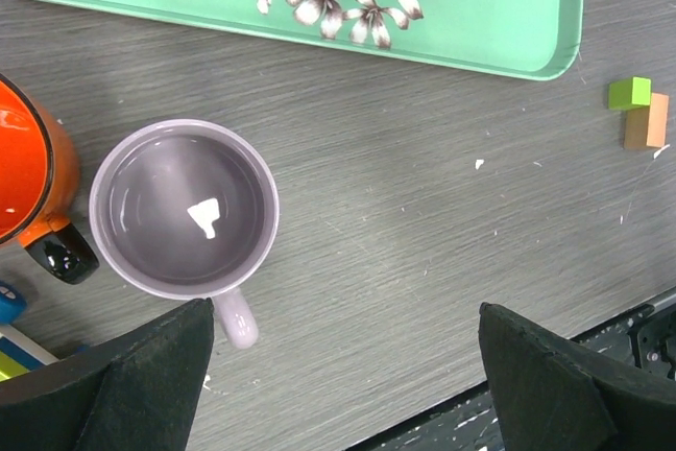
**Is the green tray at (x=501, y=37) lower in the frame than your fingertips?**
Nope.

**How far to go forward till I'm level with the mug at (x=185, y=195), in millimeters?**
138 mm ahead.

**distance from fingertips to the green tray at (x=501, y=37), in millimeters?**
It's 331 mm.

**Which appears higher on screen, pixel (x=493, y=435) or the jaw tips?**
In the picture, the jaw tips appear higher than pixel (x=493, y=435).

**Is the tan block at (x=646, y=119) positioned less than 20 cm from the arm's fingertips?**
nope

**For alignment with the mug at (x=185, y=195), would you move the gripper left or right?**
Confirmed: left.

